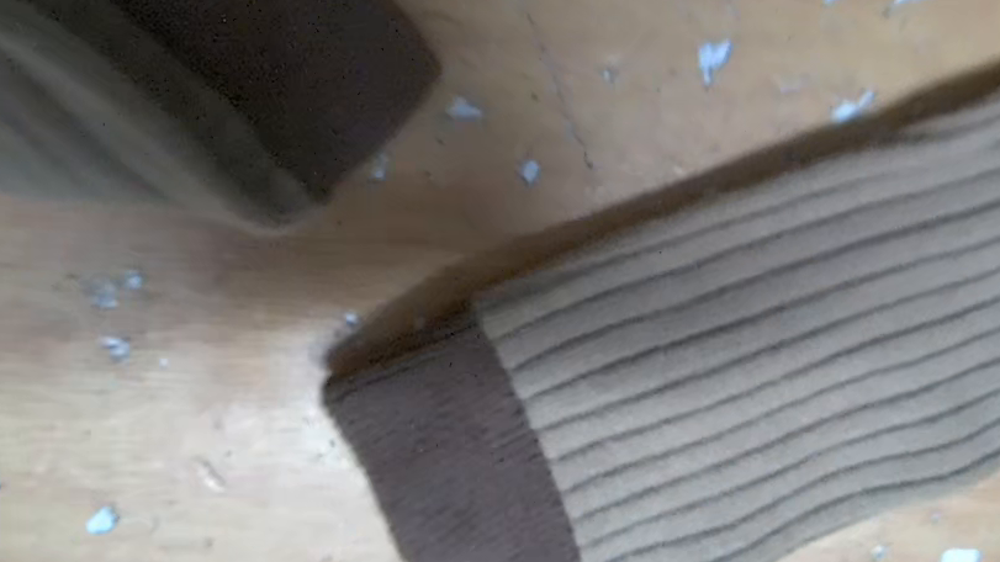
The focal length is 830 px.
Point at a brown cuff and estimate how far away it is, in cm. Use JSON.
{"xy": [428, 414], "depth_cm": 14.3}
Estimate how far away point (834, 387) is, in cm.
15.8
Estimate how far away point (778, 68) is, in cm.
14.1
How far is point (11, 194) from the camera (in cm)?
12.3
